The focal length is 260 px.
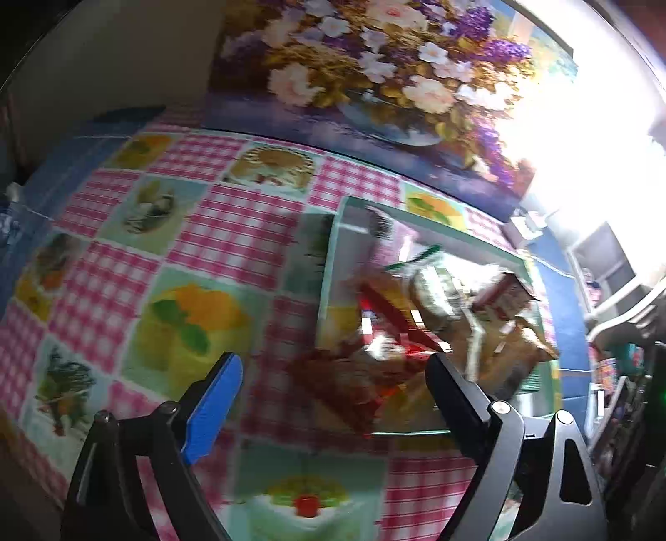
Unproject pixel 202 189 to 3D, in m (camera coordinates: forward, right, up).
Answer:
(0.271, -0.159, 0.118)

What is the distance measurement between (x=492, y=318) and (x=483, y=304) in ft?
0.064

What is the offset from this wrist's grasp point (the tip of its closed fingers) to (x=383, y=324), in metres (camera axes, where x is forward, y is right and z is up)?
(0.016, 0.031, 0.012)

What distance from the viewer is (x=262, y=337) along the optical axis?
0.205 m

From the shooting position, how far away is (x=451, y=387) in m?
0.083

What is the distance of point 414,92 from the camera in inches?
11.12

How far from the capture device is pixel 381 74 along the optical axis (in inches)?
10.66

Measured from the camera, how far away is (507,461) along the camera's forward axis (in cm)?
4.2

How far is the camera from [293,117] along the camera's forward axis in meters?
0.333

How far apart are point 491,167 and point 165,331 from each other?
1.645 feet

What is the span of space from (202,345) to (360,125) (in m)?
0.360

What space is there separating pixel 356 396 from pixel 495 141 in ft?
1.394

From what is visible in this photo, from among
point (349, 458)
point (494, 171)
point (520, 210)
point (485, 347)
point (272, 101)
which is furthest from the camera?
point (520, 210)

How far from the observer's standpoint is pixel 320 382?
15.0cm

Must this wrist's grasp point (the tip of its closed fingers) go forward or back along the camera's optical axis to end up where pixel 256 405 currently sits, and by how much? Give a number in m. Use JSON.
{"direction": "forward", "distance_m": 0.045}

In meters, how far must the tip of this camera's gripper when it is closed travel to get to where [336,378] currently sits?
0.024

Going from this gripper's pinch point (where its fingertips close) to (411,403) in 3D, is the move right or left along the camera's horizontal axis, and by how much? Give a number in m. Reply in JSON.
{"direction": "right", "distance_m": 0.060}

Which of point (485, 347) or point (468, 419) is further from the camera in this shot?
point (485, 347)

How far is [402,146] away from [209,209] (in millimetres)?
295

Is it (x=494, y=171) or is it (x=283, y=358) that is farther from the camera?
(x=494, y=171)

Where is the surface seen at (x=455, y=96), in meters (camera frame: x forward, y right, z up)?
(0.272, 0.185, 0.285)

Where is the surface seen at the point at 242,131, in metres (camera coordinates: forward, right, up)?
(0.351, -0.150, 0.257)

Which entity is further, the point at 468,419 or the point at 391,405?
the point at 391,405

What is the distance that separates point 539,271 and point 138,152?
29.04 inches

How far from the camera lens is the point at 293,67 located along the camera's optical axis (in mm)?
274

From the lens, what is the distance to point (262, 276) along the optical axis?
0.763ft

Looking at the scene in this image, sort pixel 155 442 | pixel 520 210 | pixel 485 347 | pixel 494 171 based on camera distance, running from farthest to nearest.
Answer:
pixel 520 210, pixel 494 171, pixel 485 347, pixel 155 442
